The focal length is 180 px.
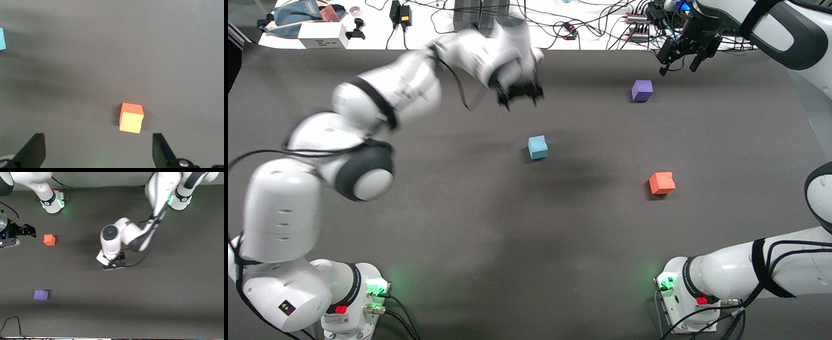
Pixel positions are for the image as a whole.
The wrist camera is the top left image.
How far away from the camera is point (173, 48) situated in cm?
52.2

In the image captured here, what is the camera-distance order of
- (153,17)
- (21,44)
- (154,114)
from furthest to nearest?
1. (154,114)
2. (21,44)
3. (153,17)

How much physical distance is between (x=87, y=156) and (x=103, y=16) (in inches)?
18.55

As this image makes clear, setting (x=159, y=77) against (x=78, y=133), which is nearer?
(x=159, y=77)

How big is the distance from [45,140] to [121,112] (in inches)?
11.28

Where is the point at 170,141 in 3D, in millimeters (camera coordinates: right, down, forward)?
(195, 190, 621)

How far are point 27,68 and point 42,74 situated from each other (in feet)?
0.163

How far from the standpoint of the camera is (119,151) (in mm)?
641

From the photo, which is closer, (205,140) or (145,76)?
(145,76)

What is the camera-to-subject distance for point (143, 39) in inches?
20.29

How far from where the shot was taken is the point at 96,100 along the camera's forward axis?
1.908ft

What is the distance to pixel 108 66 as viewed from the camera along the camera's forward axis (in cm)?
54.4

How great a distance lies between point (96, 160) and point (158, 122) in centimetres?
25.6

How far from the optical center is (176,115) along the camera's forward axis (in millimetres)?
590

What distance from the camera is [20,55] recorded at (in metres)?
0.540

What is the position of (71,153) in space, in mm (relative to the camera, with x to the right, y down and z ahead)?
(-143, 242, 649)

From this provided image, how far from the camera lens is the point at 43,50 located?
533 mm

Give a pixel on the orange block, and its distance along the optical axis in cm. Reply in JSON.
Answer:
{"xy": [131, 118], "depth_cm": 53.4}
